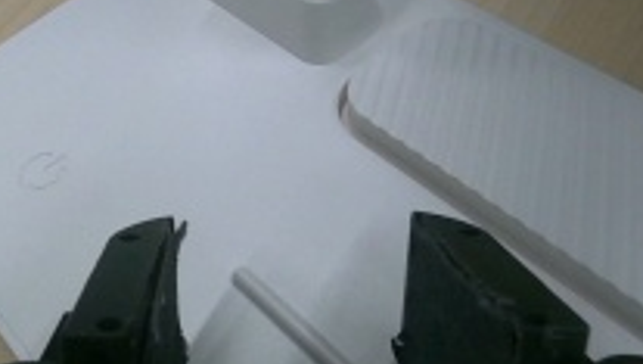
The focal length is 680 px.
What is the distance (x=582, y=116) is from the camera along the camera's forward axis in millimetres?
125

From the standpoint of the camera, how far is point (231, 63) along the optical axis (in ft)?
0.50

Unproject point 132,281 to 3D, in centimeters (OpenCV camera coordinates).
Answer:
(-2.2, 1.2, 7.6)

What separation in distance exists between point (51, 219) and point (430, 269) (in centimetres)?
7.3

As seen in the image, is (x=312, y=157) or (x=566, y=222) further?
(x=312, y=157)

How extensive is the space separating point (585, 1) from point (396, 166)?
0.312ft

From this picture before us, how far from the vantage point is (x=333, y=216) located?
0.12 metres

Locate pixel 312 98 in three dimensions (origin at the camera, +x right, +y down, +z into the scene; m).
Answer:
(-0.002, -0.017, 0.141)

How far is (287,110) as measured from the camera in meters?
0.14

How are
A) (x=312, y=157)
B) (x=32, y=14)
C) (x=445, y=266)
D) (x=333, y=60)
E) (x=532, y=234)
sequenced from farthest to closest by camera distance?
(x=32, y=14)
(x=333, y=60)
(x=312, y=157)
(x=532, y=234)
(x=445, y=266)

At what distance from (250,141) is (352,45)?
3.6cm

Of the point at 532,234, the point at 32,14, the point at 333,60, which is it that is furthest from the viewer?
the point at 32,14

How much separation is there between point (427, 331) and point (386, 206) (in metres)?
0.03

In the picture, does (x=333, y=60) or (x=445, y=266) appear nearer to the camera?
(x=445, y=266)

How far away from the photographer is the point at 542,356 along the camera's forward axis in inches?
2.73

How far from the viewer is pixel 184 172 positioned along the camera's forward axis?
0.13 meters

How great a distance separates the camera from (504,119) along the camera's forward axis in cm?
12.6

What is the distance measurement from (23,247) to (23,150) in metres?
0.03

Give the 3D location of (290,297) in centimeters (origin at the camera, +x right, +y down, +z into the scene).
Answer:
(-0.5, 1.8, 10.5)

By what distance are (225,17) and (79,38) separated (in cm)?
3.6

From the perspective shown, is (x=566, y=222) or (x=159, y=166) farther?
(x=159, y=166)

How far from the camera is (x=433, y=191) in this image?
0.12m

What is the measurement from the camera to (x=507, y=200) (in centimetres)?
11.2
